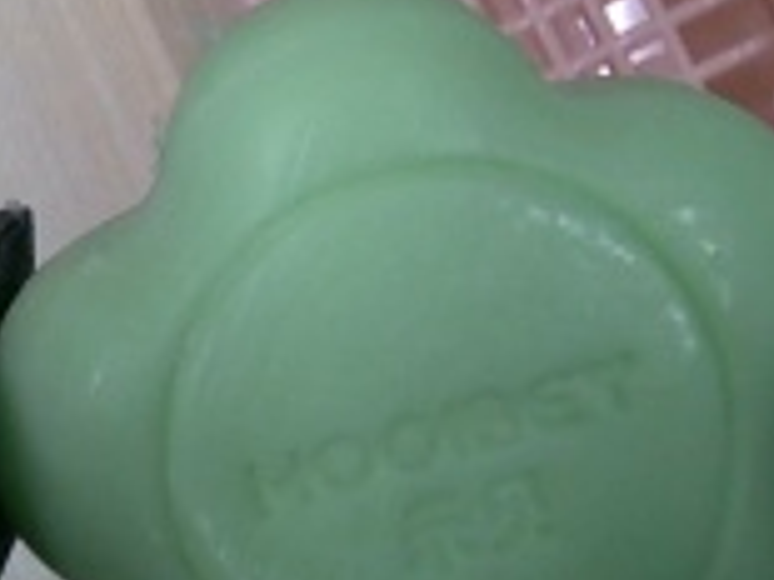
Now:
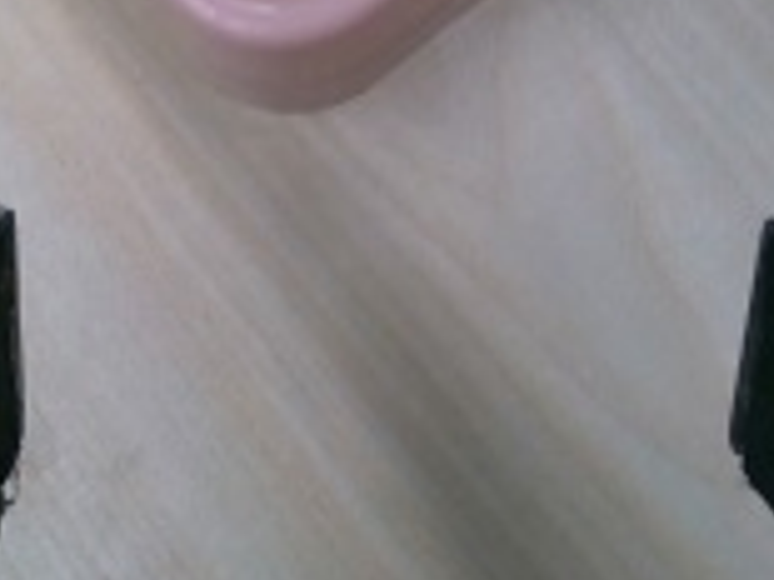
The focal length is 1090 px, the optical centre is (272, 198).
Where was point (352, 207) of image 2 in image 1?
hidden
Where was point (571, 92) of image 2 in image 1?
hidden
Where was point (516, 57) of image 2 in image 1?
hidden
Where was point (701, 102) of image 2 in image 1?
out of view
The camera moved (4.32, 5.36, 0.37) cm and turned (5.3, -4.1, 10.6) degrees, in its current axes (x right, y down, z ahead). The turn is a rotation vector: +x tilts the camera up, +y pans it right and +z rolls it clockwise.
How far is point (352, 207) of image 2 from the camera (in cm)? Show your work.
Same point in image 1: hidden, so can't triangulate
Estimated depth ≈ 17.5 cm
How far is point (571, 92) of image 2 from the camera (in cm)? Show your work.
Same point in image 1: hidden, so can't triangulate
Estimated depth ≈ 17.4 cm
